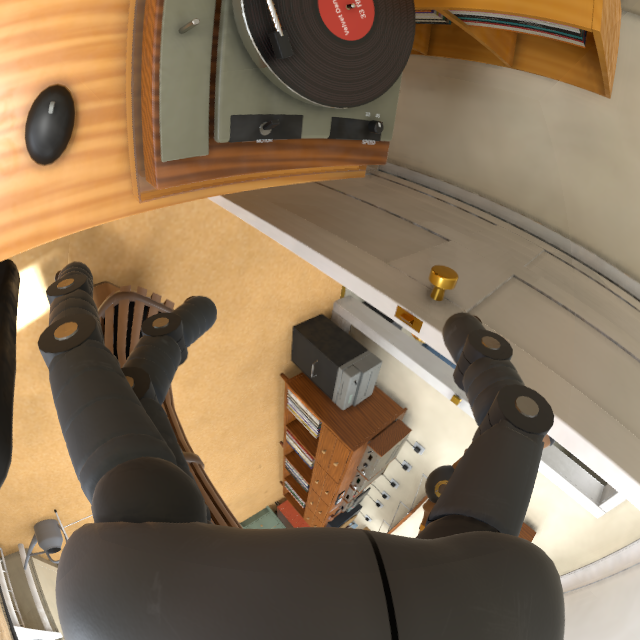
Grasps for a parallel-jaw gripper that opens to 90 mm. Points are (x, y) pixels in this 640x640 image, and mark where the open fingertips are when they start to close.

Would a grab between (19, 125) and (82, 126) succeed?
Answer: Yes

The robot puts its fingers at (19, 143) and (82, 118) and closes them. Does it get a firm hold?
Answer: Yes

